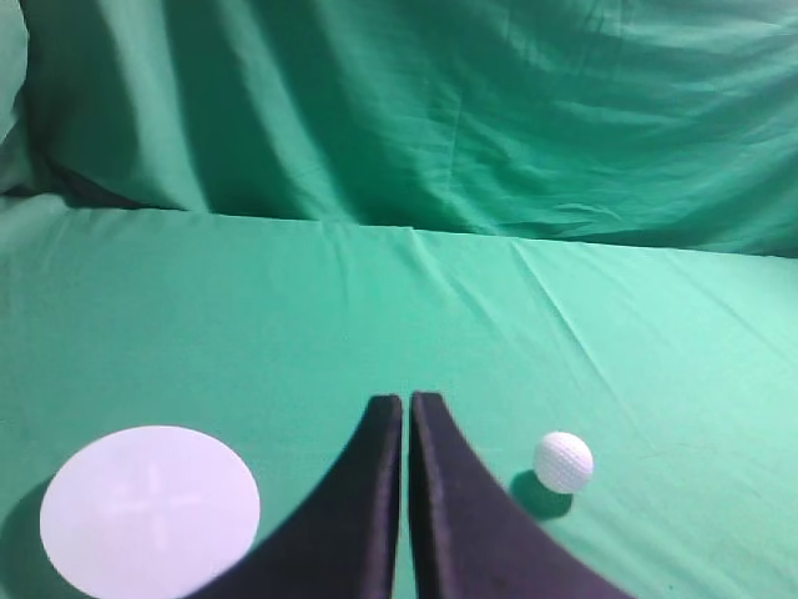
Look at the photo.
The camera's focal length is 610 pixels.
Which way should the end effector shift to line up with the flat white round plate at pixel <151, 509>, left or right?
Left.
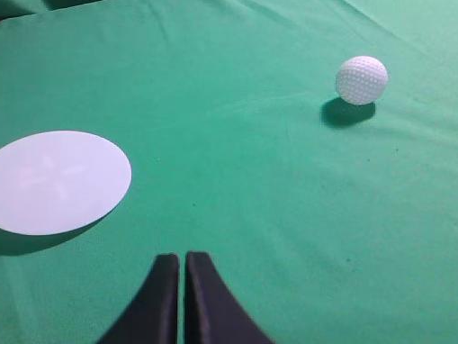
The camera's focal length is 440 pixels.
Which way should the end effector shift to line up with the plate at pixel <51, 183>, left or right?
Left.
